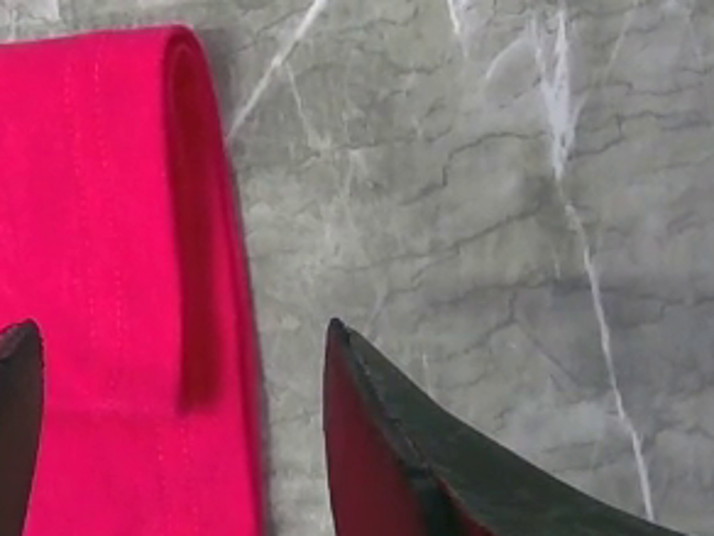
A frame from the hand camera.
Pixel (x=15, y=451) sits 0.125 metres from the camera.
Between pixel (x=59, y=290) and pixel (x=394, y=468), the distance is 0.132 metres.
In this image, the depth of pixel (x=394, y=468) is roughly 0.092 metres.
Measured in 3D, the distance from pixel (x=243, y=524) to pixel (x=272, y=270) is 0.057 metres.
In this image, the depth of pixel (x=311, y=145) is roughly 0.204 metres.
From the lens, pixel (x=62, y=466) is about 0.220 metres away.
